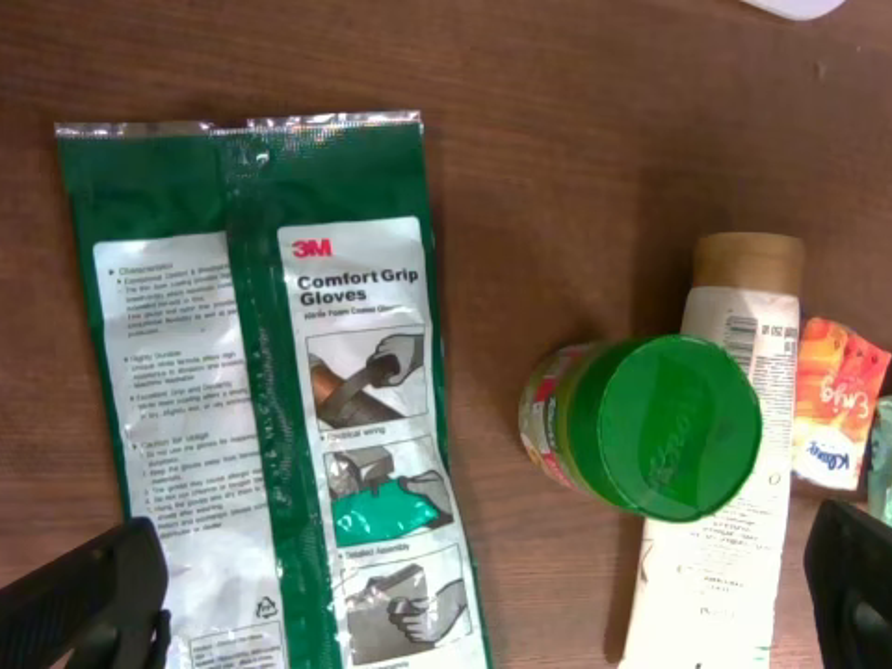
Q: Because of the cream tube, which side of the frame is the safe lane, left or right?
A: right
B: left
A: B
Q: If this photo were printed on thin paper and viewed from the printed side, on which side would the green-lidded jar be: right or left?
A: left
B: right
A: B
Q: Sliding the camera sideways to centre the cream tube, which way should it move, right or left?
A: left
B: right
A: B
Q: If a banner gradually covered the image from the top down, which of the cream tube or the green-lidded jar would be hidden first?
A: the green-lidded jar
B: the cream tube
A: A
